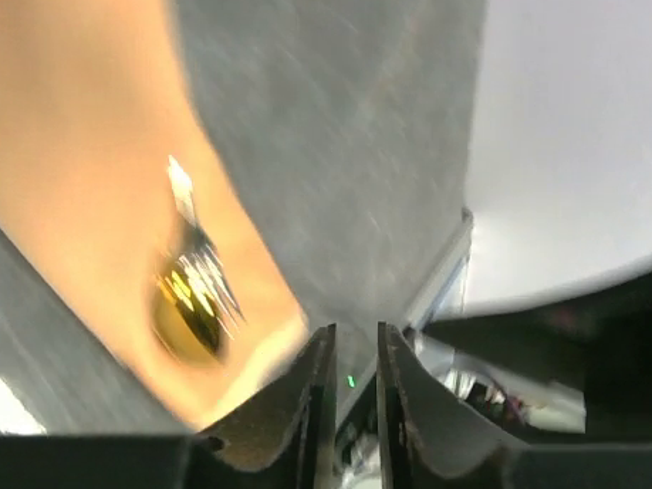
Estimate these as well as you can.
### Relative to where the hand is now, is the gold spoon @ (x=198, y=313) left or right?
Left, judging by the image.

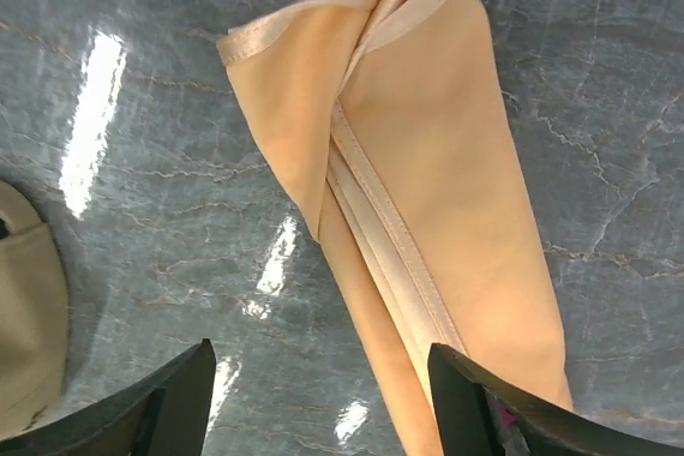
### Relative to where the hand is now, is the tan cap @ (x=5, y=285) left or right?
Left, judging by the image.

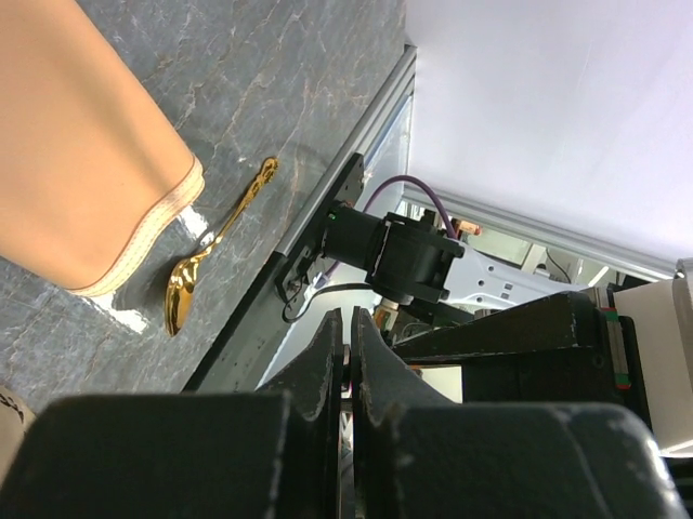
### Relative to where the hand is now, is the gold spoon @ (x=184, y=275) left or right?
Left, judging by the image.

